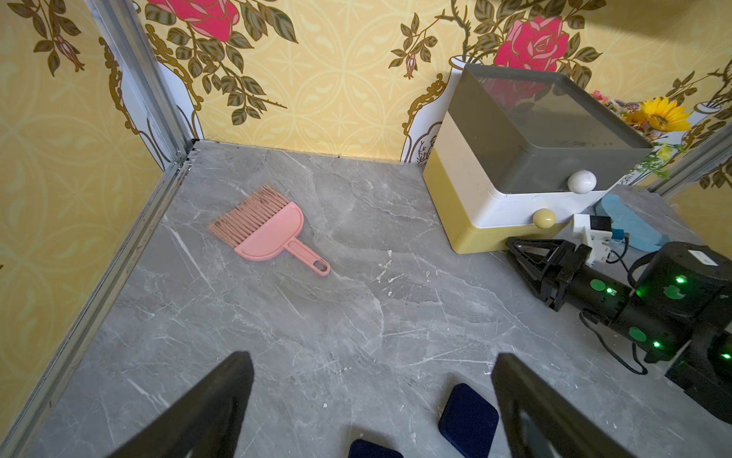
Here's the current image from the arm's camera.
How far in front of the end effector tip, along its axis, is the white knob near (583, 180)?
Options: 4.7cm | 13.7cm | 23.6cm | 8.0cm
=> 23.6cm
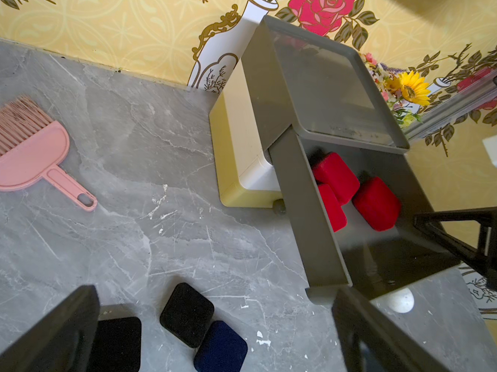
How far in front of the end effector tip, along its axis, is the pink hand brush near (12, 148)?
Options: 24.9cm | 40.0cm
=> 24.9cm
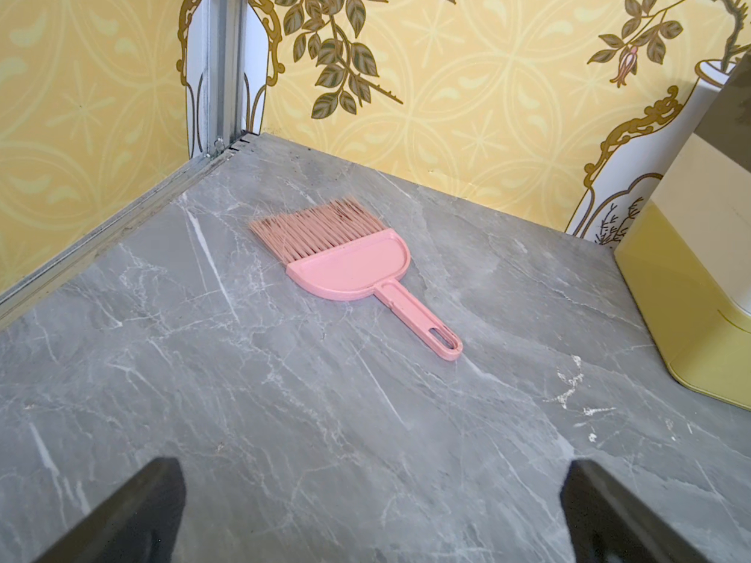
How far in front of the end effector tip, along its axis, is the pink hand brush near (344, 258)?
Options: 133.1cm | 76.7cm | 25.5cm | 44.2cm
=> 25.5cm
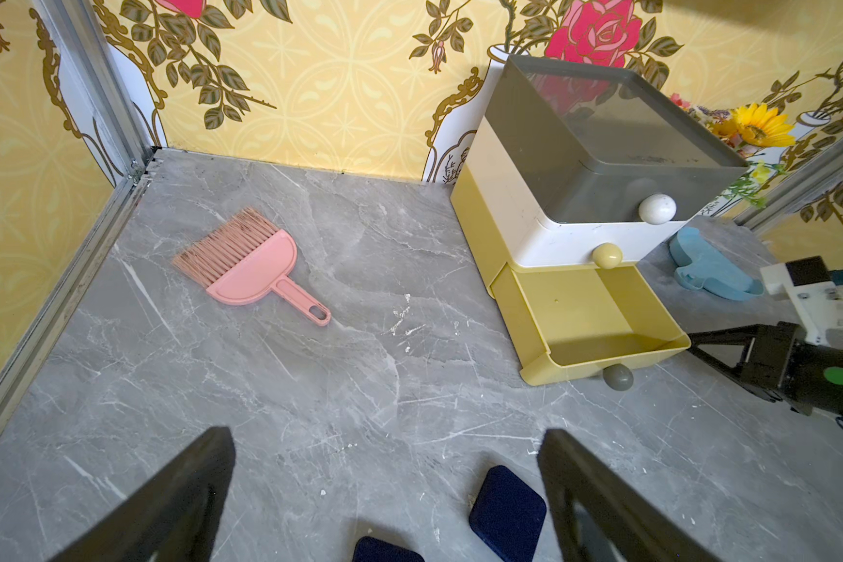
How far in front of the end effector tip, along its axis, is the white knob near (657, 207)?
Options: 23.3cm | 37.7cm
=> 23.3cm
